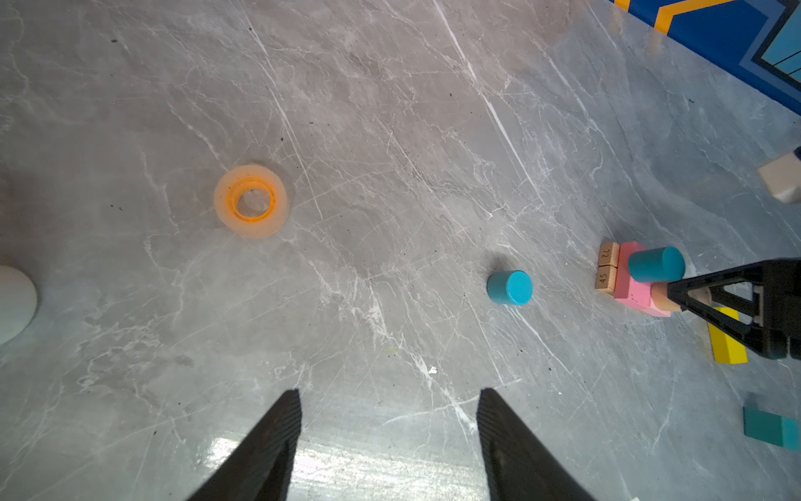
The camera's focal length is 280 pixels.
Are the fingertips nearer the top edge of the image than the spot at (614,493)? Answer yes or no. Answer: yes
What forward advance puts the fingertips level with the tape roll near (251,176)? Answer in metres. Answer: 0.156 m
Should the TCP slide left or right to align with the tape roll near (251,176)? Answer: left
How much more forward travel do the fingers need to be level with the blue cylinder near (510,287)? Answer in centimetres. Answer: 14.2 cm
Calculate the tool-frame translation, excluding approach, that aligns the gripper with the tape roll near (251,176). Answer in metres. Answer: 0.104 m to the left / 0.035 m up
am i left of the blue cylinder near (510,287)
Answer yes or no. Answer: yes
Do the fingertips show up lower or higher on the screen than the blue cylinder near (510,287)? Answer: lower
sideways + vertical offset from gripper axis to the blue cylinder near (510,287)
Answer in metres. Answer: 0.108 m to the right / 0.053 m down
